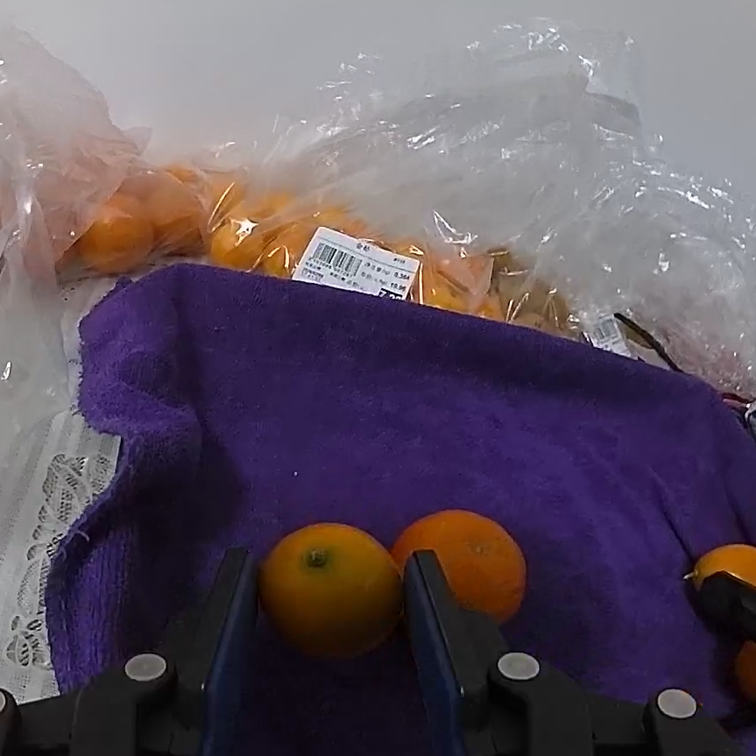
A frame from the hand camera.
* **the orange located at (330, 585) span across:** 3.0 cm
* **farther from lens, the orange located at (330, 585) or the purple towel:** the purple towel
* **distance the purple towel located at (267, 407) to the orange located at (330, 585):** 10.0 cm
